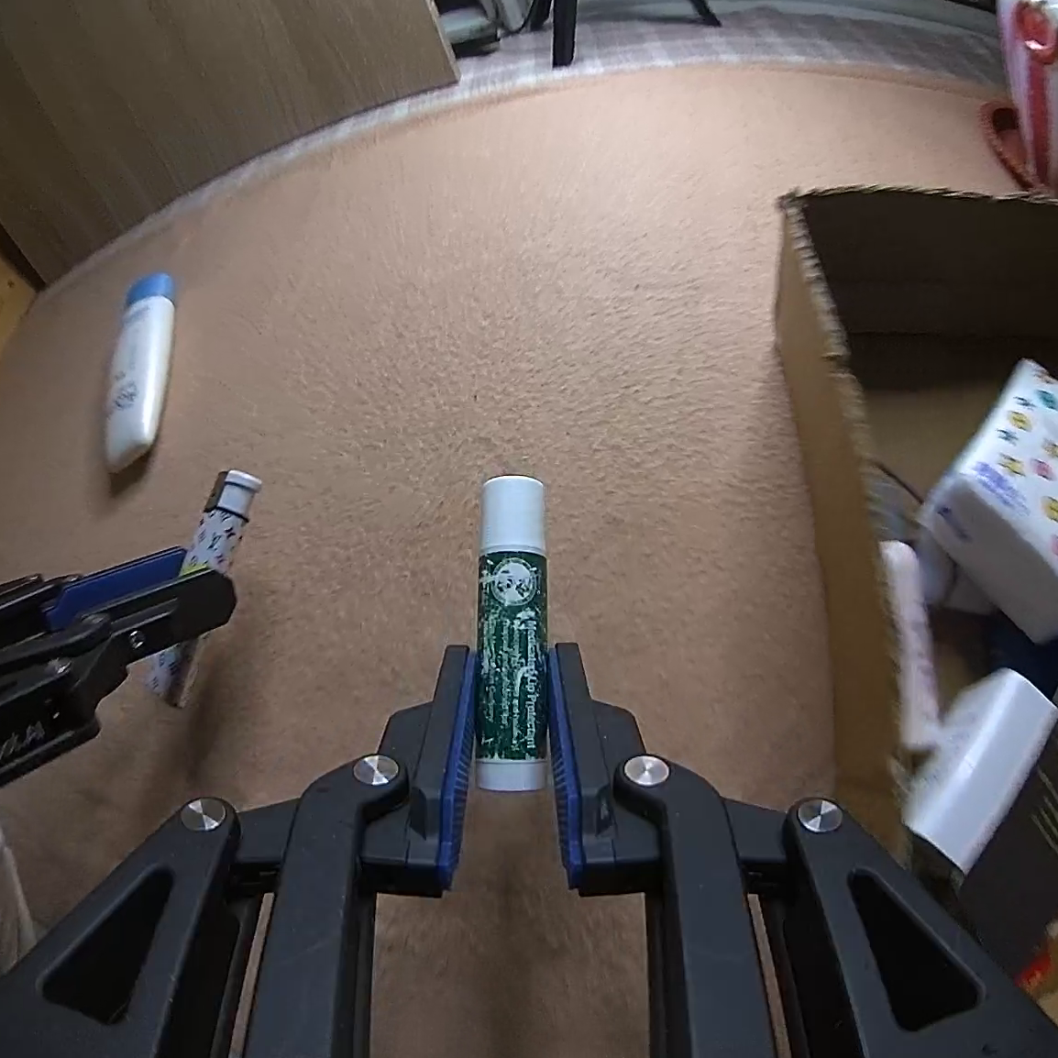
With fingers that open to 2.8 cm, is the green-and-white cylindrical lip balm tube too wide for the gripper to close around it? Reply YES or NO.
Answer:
NO
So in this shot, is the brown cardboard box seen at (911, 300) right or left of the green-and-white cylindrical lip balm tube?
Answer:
right
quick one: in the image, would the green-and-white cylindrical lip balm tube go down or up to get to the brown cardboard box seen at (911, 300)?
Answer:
up
